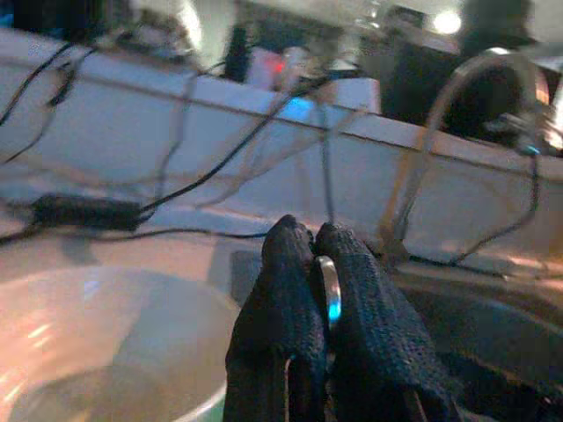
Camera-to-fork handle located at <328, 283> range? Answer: roughly 7 centimeters
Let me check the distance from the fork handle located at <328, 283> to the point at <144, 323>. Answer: roughly 23 centimeters
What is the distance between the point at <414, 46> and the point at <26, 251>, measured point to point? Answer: roughly 66 centimeters
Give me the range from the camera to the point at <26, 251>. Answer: roughly 41 centimeters
